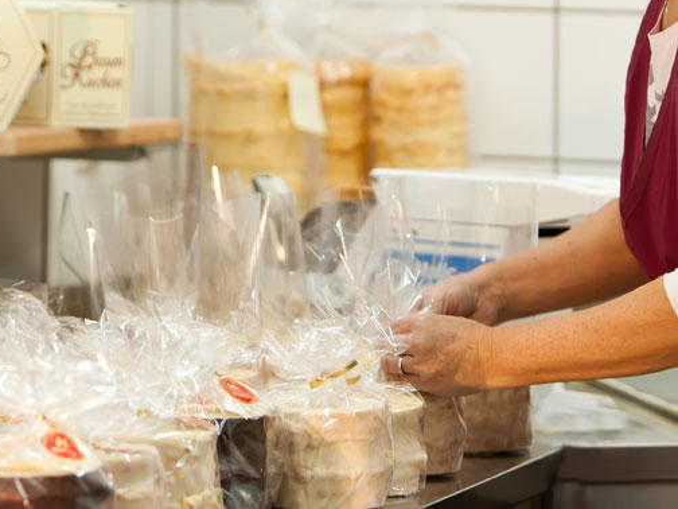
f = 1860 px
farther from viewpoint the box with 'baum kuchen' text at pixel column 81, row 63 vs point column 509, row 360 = the box with 'baum kuchen' text at pixel column 81, row 63
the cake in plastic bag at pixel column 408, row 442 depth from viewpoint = 1.82m
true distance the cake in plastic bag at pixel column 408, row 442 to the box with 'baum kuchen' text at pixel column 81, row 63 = 0.73m
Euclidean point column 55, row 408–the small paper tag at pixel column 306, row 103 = 1.05m
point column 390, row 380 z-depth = 1.88m
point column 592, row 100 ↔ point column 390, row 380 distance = 1.03m
